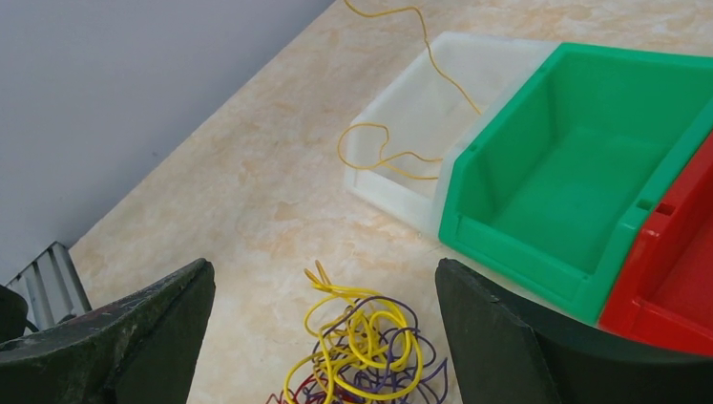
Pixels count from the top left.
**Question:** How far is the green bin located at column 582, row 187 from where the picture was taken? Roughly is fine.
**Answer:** Along the camera's viewing axis, the green bin located at column 582, row 187 is 34 cm out.

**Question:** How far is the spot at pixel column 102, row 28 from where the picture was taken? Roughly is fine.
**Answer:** Along the camera's viewing axis, the spot at pixel column 102, row 28 is 60 cm out.

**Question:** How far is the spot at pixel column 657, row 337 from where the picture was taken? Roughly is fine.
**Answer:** Along the camera's viewing axis, the spot at pixel column 657, row 337 is 22 cm out.

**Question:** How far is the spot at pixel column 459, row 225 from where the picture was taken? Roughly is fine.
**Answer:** Along the camera's viewing axis, the spot at pixel column 459, row 225 is 31 cm out.

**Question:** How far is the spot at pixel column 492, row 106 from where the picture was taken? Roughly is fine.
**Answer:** Along the camera's viewing axis, the spot at pixel column 492, row 106 is 32 cm out.

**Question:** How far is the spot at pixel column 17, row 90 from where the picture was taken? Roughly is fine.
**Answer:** Along the camera's viewing axis, the spot at pixel column 17, row 90 is 55 cm out.

